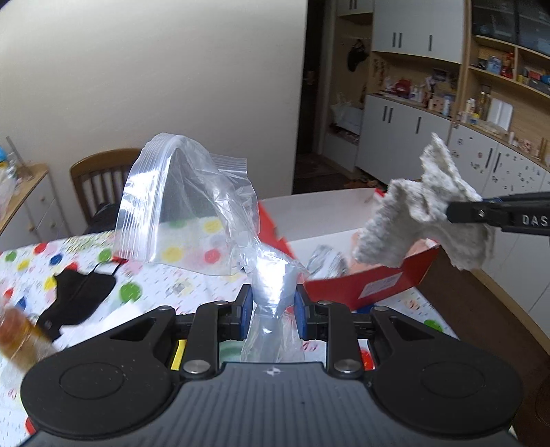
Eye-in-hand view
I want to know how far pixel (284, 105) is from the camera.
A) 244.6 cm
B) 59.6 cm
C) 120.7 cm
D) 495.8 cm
C

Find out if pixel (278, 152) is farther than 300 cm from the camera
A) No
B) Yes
A

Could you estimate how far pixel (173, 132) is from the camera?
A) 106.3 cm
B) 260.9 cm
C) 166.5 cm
A

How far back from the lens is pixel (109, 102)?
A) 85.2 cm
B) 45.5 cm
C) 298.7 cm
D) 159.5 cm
A

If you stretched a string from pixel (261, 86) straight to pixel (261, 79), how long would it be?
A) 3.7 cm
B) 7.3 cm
A

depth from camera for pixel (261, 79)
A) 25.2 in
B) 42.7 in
B

